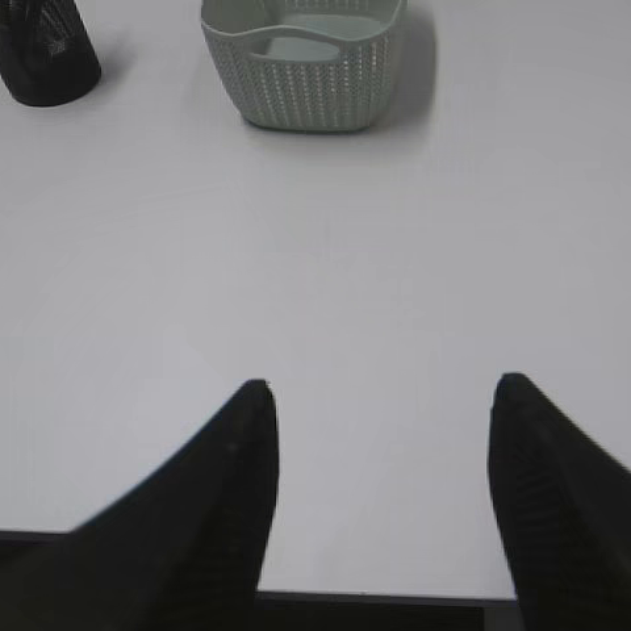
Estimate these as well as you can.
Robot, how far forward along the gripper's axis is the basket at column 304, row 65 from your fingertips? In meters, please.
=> 0.392 meters
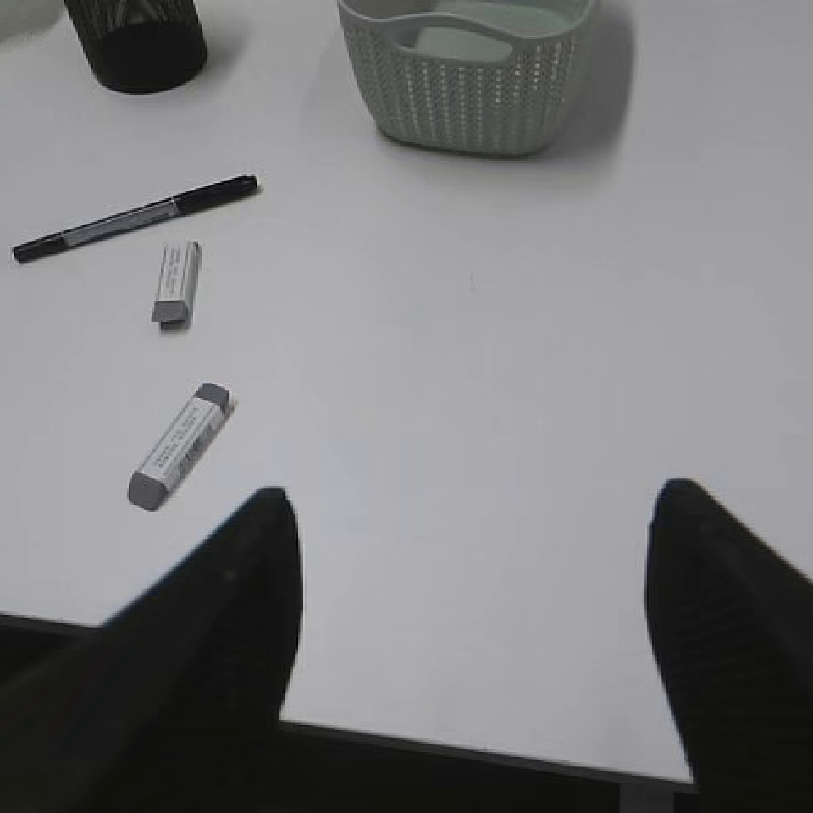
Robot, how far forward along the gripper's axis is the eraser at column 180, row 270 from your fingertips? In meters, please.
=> 0.343 meters
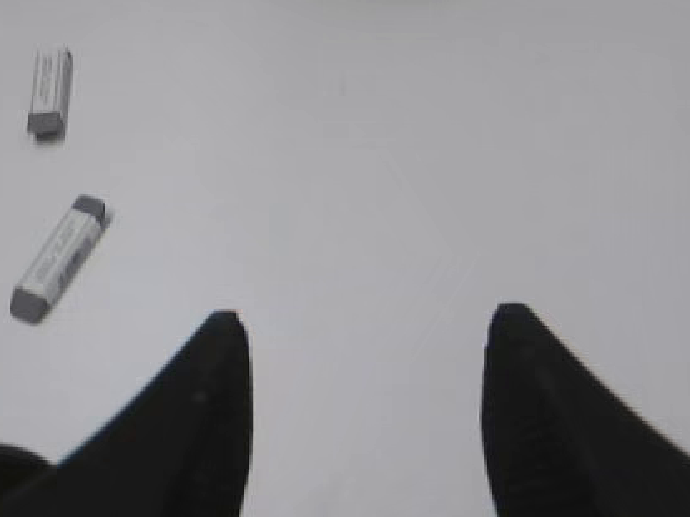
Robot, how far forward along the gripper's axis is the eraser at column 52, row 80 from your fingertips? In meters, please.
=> 0.335 meters
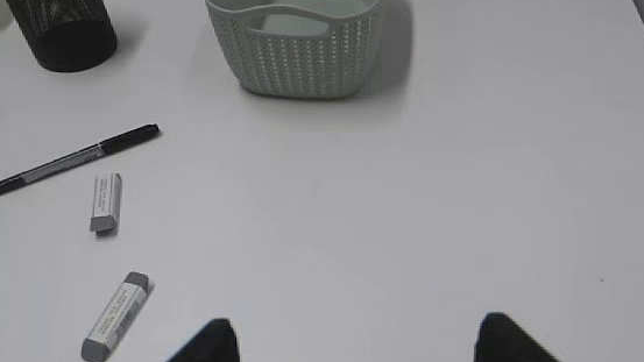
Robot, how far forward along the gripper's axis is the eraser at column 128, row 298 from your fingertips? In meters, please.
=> 0.242 meters
